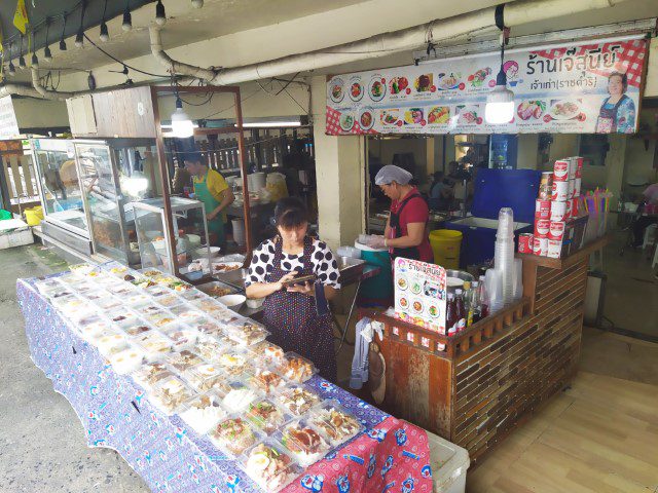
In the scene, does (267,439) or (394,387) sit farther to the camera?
(394,387)

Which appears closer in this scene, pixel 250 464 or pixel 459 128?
pixel 250 464

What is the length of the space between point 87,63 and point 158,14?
480cm

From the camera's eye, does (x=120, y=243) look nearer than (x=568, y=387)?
No

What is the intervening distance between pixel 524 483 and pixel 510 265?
1.56 m

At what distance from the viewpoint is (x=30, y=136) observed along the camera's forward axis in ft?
32.0

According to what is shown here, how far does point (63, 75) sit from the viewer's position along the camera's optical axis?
9.57 metres

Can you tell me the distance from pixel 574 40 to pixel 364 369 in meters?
3.42

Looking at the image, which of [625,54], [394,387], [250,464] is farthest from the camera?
[625,54]

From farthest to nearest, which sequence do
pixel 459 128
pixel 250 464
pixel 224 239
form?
1. pixel 224 239
2. pixel 459 128
3. pixel 250 464

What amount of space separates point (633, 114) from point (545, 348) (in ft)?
6.97

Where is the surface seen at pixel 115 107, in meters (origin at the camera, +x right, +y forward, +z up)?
(-2.15, 4.62, 1.41)

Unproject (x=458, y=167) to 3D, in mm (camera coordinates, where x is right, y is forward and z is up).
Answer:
(2902, 10297, 1769)

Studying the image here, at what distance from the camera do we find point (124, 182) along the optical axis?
202 inches

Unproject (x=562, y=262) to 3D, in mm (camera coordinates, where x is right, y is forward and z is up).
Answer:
(1712, 3350, -117)

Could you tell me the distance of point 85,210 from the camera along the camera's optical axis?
20.3 ft

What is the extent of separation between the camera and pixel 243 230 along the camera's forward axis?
837 centimetres

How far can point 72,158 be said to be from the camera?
6.55 metres

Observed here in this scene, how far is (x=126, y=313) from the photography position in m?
3.58

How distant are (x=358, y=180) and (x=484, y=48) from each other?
8.25 ft

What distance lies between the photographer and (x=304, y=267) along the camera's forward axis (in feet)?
11.1

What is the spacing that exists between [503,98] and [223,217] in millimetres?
4930

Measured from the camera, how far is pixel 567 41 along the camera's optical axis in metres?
4.12
